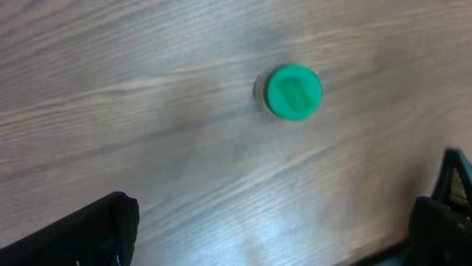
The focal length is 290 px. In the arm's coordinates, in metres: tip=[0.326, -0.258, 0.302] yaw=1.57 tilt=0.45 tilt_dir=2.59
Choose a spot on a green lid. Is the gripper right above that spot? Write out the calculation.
Green lid: at (292, 94)
Spot straight below the gripper: (213, 114)
Gap right in the picture ≈ 0.085 m
Gap up in the picture ≈ 0.031 m
Picture right, in the arm's axes = (cos(yaw), sin(yaw)) = (cos(1.57), sin(1.57)) = (0.001, 1.000)
Picture up, in the arm's axes = (-sin(yaw), cos(yaw)) = (-1.000, 0.001)
Move = gap right · picture right + gap up · picture up = 0.085 · (0.001, 1.000) + 0.031 · (-1.000, 0.001) = (-0.031, 0.085) m
Target = tip + move = (0.326, -0.258) + (-0.031, 0.085) = (0.295, -0.173) m
Length of the move = √((-0.031)² + 0.085²) = 0.090 m
Lined up (within 0.02 m)? 0.090 ≥ 0.02, so no
